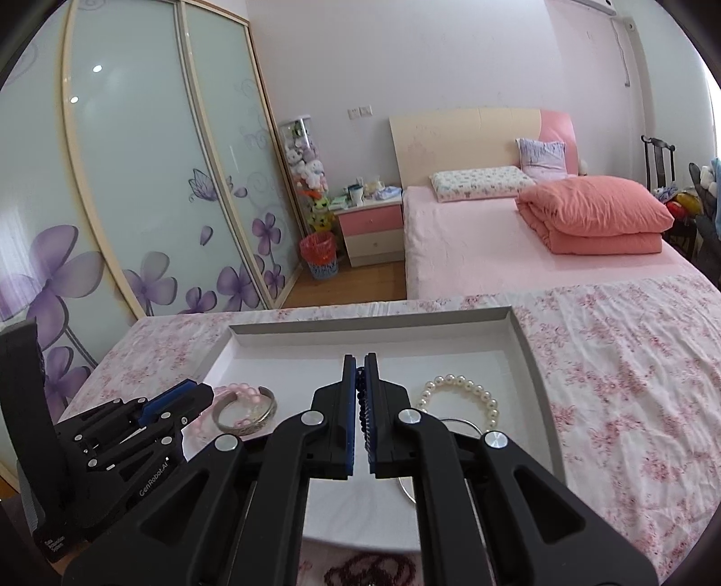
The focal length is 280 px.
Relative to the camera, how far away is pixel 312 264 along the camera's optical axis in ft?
6.44

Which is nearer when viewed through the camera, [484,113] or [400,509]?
[400,509]

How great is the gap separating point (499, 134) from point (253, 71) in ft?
6.27

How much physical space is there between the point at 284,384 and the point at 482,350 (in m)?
0.20

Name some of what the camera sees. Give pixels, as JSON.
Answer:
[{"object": "dark red bead string", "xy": [369, 569]}, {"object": "silver bangle", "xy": [246, 413]}]

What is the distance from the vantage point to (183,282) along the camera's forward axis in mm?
1055

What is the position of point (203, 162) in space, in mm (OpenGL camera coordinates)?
(-818, 685, -1176)

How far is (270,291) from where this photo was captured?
1.73 meters

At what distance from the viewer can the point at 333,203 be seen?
6.151 feet

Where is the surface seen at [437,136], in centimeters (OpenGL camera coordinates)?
(55.5, 111.0, -170.5)

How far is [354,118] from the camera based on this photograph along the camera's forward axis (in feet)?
5.82

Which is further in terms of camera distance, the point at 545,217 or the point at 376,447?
the point at 545,217

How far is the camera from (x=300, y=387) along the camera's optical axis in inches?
10.23

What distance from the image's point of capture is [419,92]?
5.220 ft

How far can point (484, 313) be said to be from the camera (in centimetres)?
25.1

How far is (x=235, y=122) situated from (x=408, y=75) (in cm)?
124.0

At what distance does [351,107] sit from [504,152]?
1.17 meters
